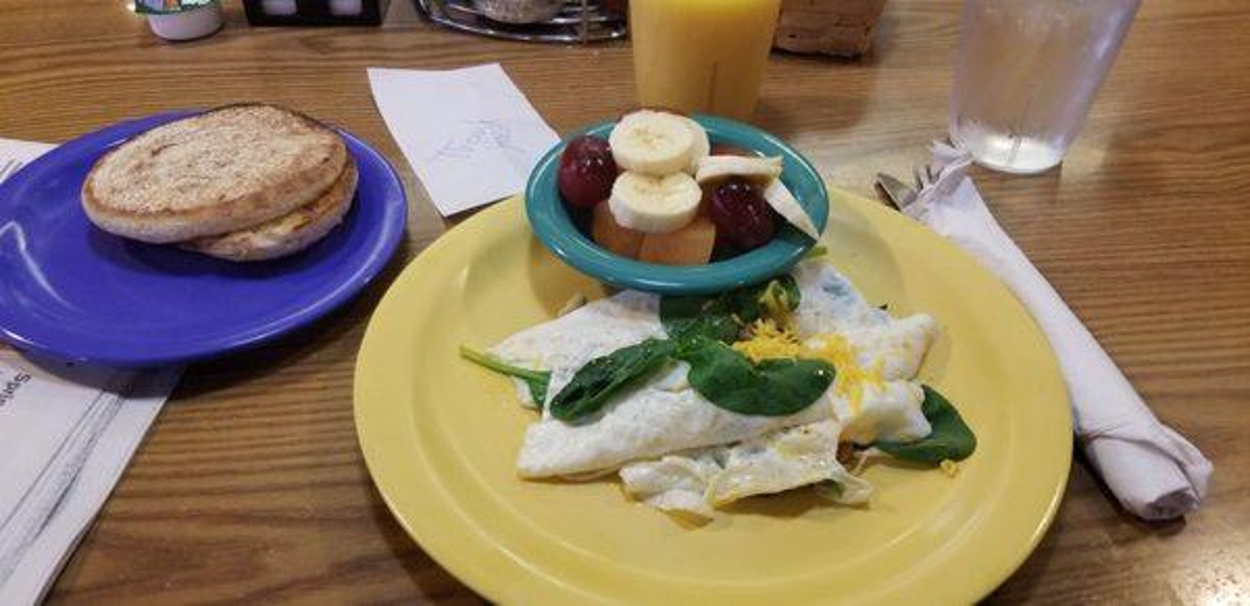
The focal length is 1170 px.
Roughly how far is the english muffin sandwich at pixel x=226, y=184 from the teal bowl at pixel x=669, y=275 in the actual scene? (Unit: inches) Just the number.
7.6
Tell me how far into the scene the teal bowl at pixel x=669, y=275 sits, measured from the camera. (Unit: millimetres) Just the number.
443
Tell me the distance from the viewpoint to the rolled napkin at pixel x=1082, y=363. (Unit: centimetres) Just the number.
45.1
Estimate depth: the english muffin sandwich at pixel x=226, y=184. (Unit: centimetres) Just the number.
48.7
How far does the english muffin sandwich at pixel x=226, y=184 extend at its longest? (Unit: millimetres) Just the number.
116
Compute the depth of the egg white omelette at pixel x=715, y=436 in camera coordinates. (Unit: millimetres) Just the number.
412
